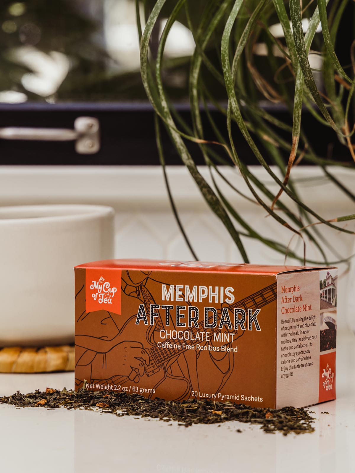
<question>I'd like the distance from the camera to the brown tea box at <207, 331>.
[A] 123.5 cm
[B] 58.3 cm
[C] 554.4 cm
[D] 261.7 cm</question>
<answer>B</answer>
